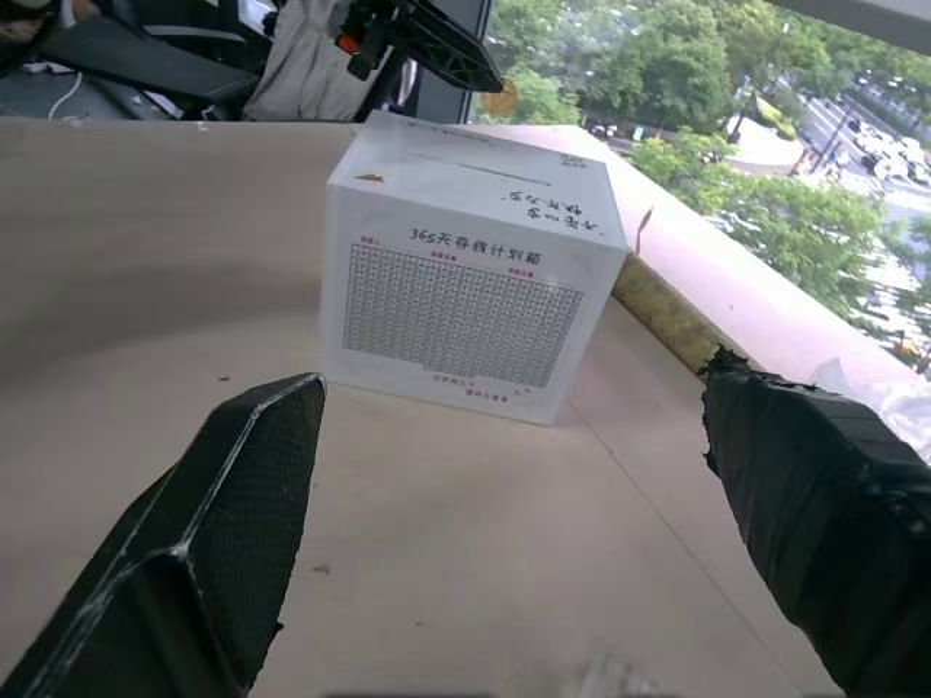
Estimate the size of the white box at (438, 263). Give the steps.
Physical span ≈ 15.1 cm
Edge pixels: (329, 241), (606, 298)
Span in pixels = √((606 - 329)² + (298 - 241)²) = 283 px
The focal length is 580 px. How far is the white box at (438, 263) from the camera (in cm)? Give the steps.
Depth = focal length · physical span / span in pixels = 580 · 15.1 / 283 = 30.9 cm
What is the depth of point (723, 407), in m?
0.092
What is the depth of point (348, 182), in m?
0.294
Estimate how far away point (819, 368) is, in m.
0.464
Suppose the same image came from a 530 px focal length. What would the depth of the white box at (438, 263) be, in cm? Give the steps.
Depth = focal length · physical span / span in pixels = 530 · 15.1 / 283 = 28.3 cm
